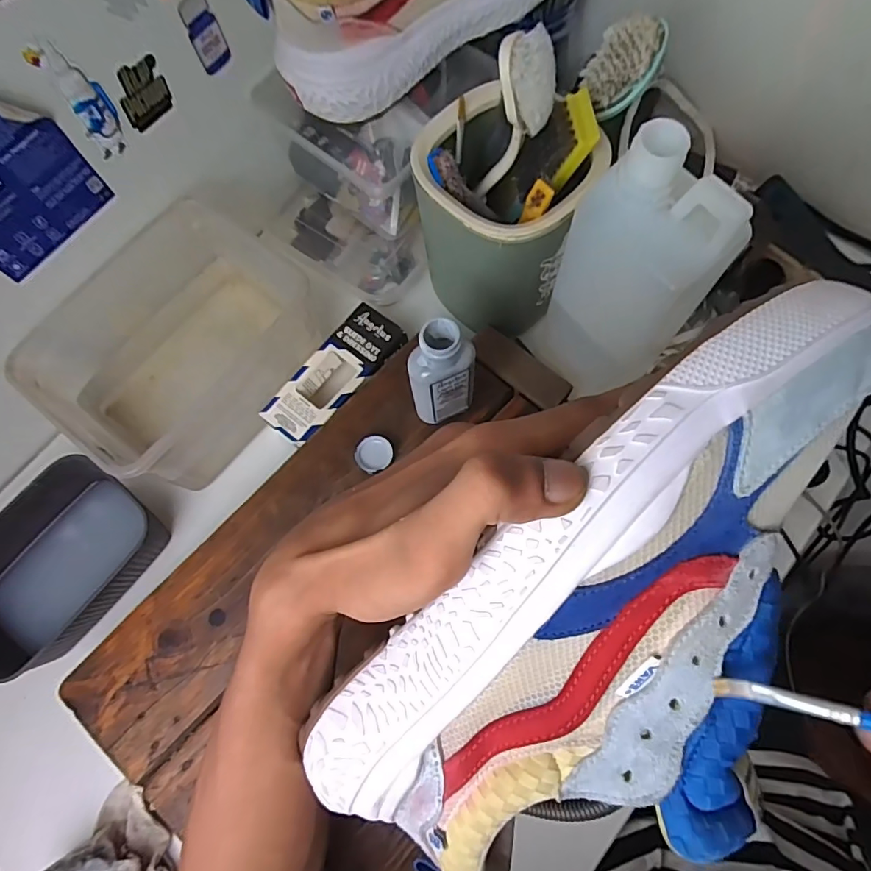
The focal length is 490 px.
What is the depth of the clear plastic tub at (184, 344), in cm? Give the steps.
Endpoints: (284, 254), (86, 454)
Physical size ≈ 24.5 cm
Size in pixels = √((284 − 86)² + (454 − 254)²) = 281 px
Depth = focal length × physical size ÷ size in pixels = 490 × 24.5 ÷ 281 = 42.7 cm
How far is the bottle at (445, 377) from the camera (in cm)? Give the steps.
Endpoints: (440, 317), (440, 424)
Physical size ≈ 7.8 cm
Size in pixels = 424 − 317 = 107 px
Depth = focal length × physical size ÷ size in pixels = 490 × 7.8 ÷ 107 = 35.7 cm
